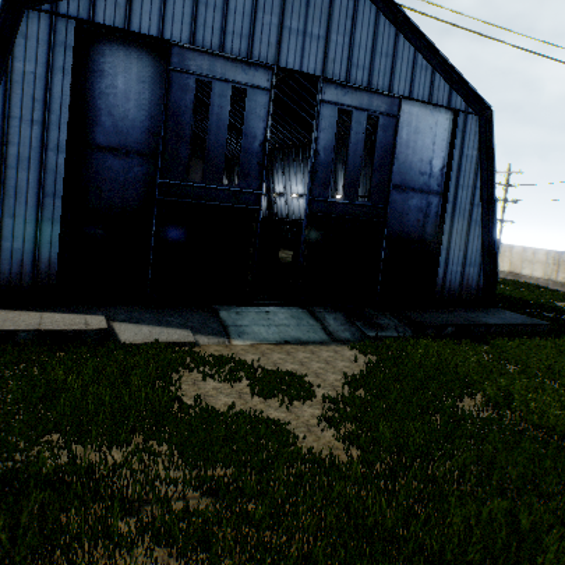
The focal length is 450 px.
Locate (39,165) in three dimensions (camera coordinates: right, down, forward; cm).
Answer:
(-894, -433, 1546)

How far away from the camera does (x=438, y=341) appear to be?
63.2 ft

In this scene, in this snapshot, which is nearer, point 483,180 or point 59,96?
point 59,96

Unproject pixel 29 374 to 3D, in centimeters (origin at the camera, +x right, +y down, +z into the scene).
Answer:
(-639, 227, 1117)

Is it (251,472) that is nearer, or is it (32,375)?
(251,472)

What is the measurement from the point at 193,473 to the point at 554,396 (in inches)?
460

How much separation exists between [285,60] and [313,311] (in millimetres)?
11210

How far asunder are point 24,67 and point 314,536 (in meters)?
16.6

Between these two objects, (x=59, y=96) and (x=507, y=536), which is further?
(x=59, y=96)

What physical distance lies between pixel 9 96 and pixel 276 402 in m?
13.8

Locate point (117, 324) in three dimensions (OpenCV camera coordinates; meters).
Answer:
(-5.90, 1.42, 15.78)

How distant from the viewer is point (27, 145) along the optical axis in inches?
596

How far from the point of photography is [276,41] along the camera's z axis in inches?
724

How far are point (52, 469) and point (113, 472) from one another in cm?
105

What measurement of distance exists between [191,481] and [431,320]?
15884 millimetres

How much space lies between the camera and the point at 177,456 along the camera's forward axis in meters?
9.10

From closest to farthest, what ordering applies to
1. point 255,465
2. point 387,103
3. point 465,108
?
point 255,465, point 387,103, point 465,108

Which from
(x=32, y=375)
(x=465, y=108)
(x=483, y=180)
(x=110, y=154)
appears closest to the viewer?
(x=32, y=375)

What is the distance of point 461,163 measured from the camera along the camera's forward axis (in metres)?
24.3

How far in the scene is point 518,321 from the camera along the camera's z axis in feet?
77.9

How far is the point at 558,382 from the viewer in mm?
16248

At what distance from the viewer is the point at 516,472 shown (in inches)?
382

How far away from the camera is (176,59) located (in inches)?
654
